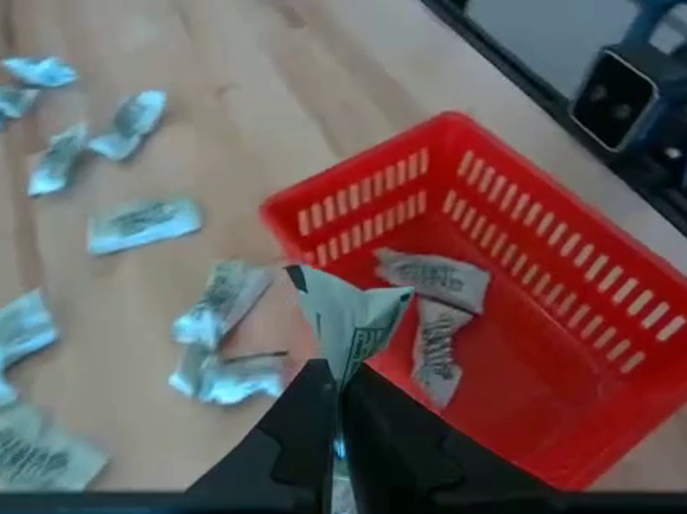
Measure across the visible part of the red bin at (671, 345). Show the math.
True size ≈ 15.2 cm
Edges: (325, 172), (664, 421)
Apparent size = √((664 - 325)² + (421 - 172)²) = 421 px
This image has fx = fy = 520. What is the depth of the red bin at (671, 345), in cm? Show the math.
Distance = focal length · true size / apparent size = 520 · 15.2 / 421 = 18.8 cm
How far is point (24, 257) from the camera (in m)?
0.28
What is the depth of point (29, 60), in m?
0.36
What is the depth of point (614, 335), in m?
0.22
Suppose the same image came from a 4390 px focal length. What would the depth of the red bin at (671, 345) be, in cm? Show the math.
Distance = focal length · true size / apparent size = 4390 · 15.2 / 421 = 158.5 cm
